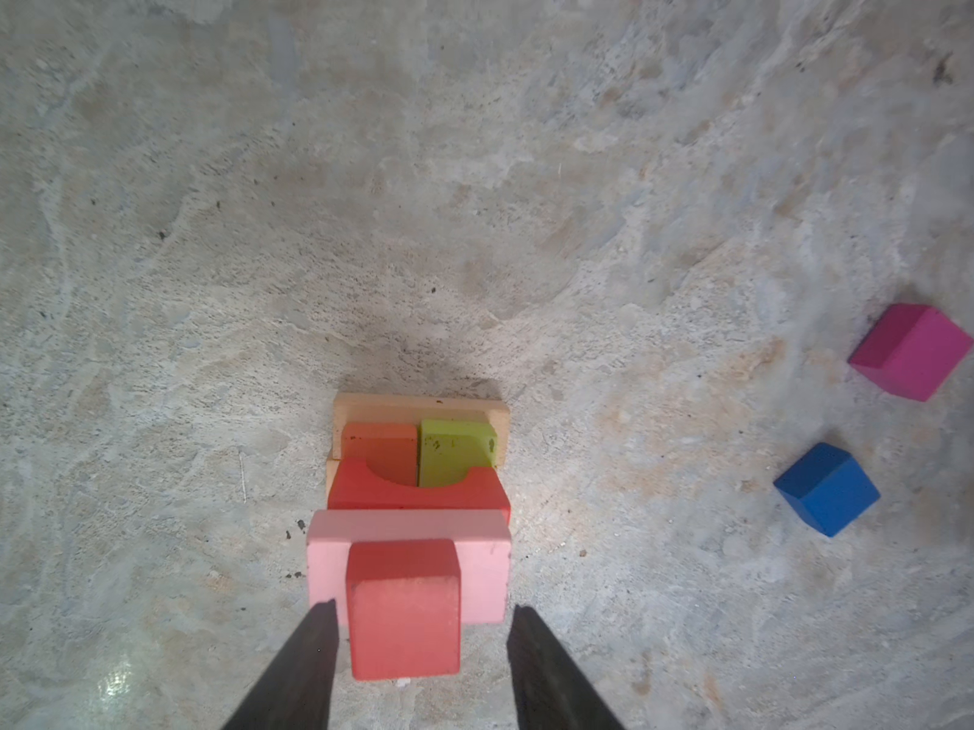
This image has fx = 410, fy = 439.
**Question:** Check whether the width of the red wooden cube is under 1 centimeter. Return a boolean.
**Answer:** False

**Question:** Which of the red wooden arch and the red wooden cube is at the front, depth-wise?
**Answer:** The red wooden cube

